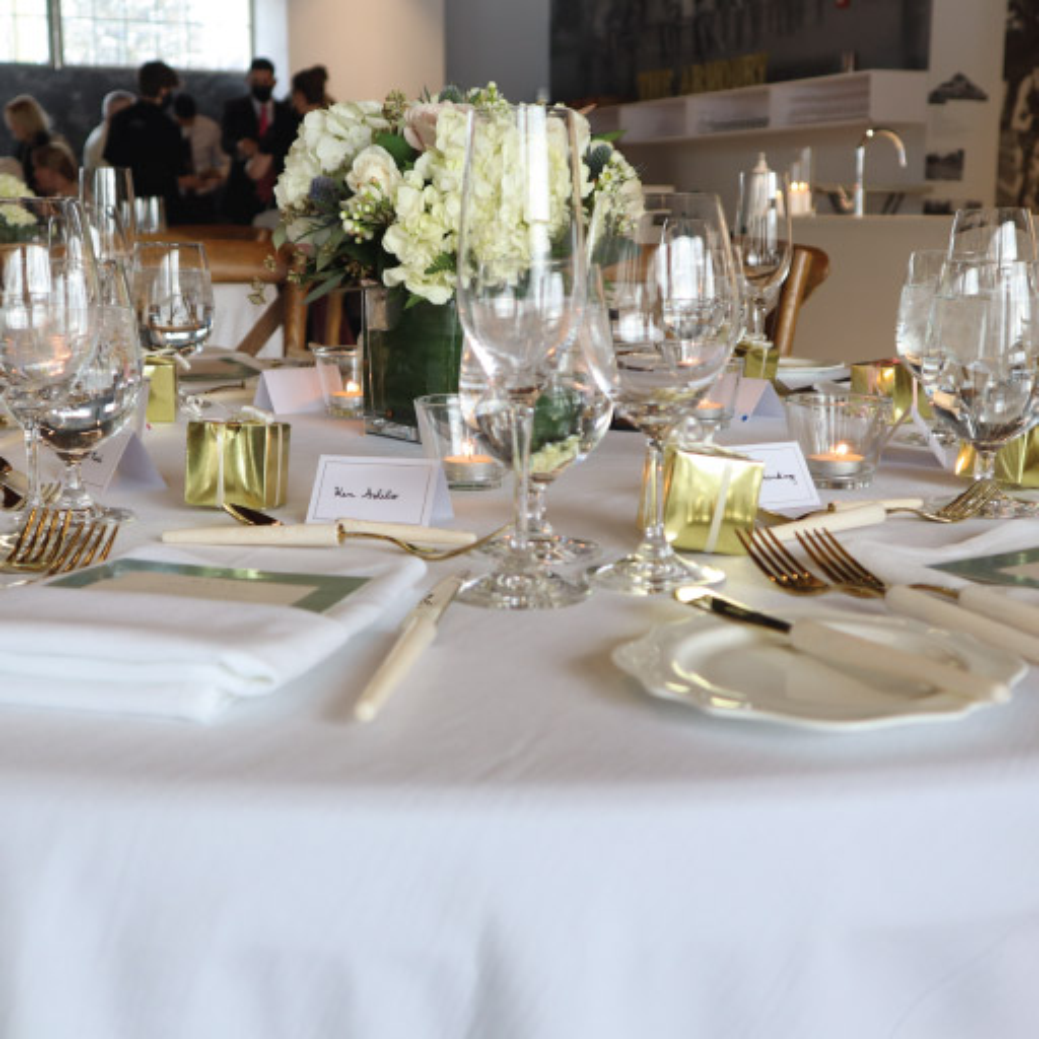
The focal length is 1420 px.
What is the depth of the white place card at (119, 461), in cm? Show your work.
Opposite edges: (82, 473), (160, 473)
Real size ≈ 7.5 cm
Size in the image = 160 − 82 = 78 px
Depth = focal length × real size / size in the image = 1420 × 7.5 / 78 = 136.5 cm
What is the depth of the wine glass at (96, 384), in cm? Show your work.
Opposite edges: (106, 260), (81, 519)
Real size ≈ 22.6 cm
Size in the image = √((106 − 81)² + (519 − 260)²) = 260 px
Depth = focal length × real size / size in the image = 1420 × 22.6 / 260 = 123.4 cm
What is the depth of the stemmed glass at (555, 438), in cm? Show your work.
Opposite edges: (572, 345), (571, 566)
Real size ≈ 17.7 cm
Size in the image = √((572 − 571)² + (566 − 345)²) = 221 px
Depth = focal length × real size / size in the image = 1420 × 17.7 / 221 = 113.7 cm
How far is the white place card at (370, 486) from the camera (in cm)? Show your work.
Opposite edges: (312, 488), (449, 492)
Real size ≈ 11.8 cm
Size in the image = √((449 − 312)² + (492 − 488)²) = 137 px
Depth = focal length × real size / size in the image = 1420 × 11.8 / 137 = 122.3 cm
